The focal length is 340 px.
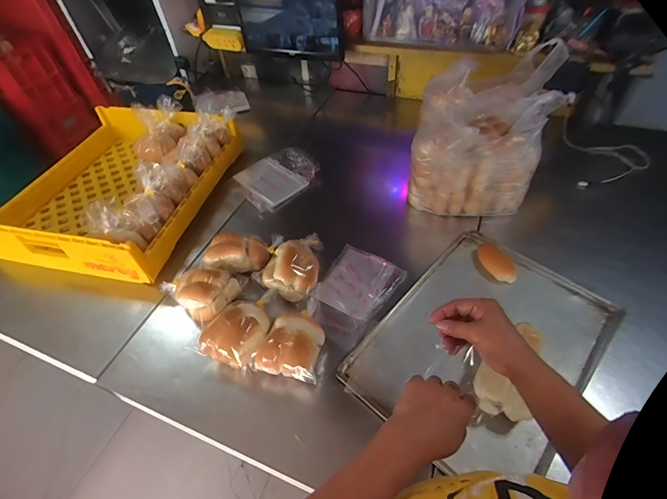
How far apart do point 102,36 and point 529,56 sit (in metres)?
1.809

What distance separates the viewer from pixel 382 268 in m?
0.757

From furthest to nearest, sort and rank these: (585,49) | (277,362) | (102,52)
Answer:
(102,52) > (585,49) > (277,362)

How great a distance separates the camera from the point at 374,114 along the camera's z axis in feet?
4.382

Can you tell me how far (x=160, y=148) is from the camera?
1.002 metres

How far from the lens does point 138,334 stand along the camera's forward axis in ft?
2.289

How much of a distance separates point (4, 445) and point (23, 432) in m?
0.060

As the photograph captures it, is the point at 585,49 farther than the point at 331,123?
No

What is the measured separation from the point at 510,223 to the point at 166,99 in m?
1.022

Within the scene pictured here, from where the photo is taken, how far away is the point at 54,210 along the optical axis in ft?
3.105

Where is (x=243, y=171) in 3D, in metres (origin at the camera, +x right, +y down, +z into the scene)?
(-0.271, -0.235, 1.033)

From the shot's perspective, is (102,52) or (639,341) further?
(102,52)

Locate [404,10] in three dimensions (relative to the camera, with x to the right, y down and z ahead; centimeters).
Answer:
(23.2, -77.7, 112.0)

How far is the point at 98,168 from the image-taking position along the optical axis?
3.566ft

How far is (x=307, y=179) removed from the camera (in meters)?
0.988

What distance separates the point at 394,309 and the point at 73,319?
0.677 m

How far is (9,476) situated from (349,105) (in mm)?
1766

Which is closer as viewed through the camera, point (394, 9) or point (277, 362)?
point (277, 362)

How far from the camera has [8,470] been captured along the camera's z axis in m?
1.156

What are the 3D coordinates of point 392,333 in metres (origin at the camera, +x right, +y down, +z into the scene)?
(0.112, 0.159, 0.652)

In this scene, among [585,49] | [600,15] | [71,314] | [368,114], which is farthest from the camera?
[368,114]

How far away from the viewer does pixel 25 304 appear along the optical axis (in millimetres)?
758

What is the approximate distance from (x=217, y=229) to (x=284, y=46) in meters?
0.734
